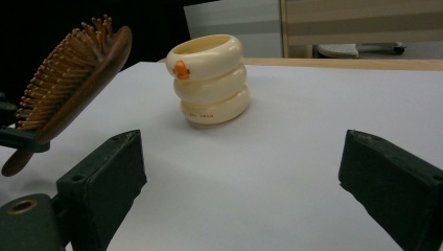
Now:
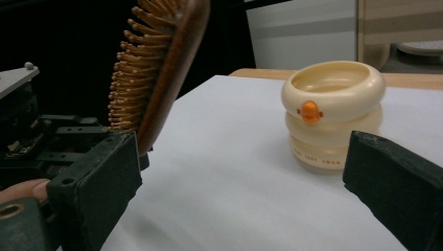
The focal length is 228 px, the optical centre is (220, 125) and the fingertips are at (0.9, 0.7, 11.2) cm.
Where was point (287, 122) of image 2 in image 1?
[175, 87]
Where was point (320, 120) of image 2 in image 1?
[189, 77]
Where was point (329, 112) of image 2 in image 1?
[195, 69]
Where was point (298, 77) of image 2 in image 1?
[183, 48]
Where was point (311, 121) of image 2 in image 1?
[183, 79]
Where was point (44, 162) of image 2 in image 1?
out of view
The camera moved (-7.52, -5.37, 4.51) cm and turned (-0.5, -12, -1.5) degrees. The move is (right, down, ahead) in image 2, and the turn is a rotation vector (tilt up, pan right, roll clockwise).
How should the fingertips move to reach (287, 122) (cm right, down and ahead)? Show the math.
Same point in image 1: (175, 87)
Lens distortion: small
With the camera's turn undone = (175, 87) rotated by (0.5, 12, 1.5) degrees = (224, 85)
Shift in x = 224 - 287 = -63 px
Pixels from centre = 224 - 220 = 4 px
Depth = (focal length * move right - pixels from centre * move ahead) / shift = (228 * (-7.52) - 4 * 4.51) / (-63) = (-1714.56 - 18.04) / (-63) = -1732.6 / (-63) = 27.5 cm
Right of the camera = (x - centre x) * depth / focal length = (287 - 220) * 27.5 / 228 = 8.1 cm
Down from the camera = (y - centre y) * depth / focal length = (122 - 125) * 27.5 / 228 = -0.4 cm
From the fingertips = (right, down, depth) - fingertips = (8.1, -0.4, 27.5) - (0.9, 0.7, 11.2) = (7.2, -1.1, 16.3) cm
Between the fingers? no
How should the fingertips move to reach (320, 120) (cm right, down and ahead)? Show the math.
Same point in image 1: (189, 77)
Lens distortion: small
With the camera's turn undone = (189, 77) rotated by (0.5, 12, 1.5) degrees = (238, 75)
Shift in x = 238 - 320 = -82 px
Pixels from centre = 238 - 220 = 18 px
Depth = (focal length * move right - pixels from centre * move ahead) / shift = (228 * (-7.52) - 18 * 4.51) / (-82) = (-1714.56 - 81.18) / (-82) = -1795.74 / (-82) = 21.9 cm
Right of the camera = (x - centre x) * depth / focal length = (320 - 220) * 21.9 / 228 = 9.6 cm
Down from the camera = (y - centre y) * depth / focal length = (120 - 125) * 21.9 / 228 = -0.5 cm
From the fingertips = (right, down, depth) - fingertips = (9.6, -0.5, 21.9) - (0.9, 0.7, 11.2) = (8.7, -1.2, 10.7) cm
Between the fingers? no
